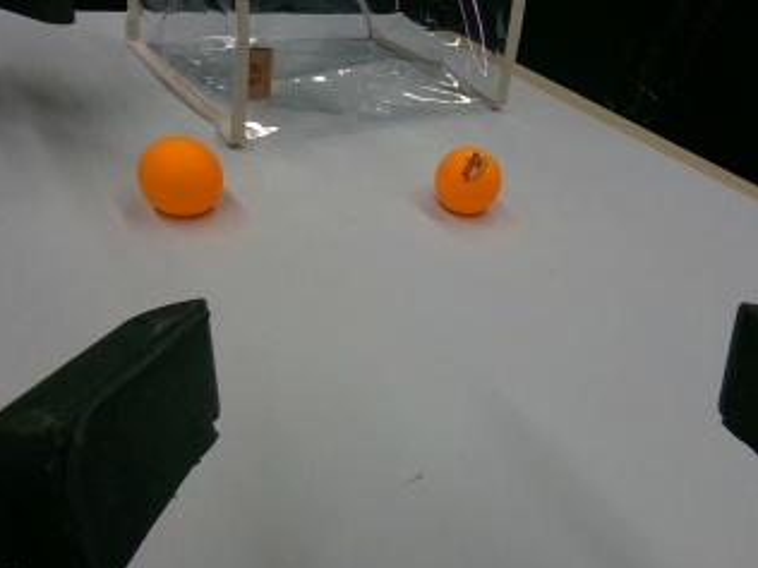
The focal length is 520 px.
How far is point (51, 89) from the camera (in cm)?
34.7
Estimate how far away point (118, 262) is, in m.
0.24
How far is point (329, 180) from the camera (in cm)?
32.2
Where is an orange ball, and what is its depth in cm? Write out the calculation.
Location: (178, 161)
Edge pixels: (179, 135), (179, 216)
Apparent size = 216 - 135 = 81 px
Real size ≈ 4.0 cm
Distance from the camera = focal length × real size / apparent size = 520 × 4.0 / 81 = 25.7 cm
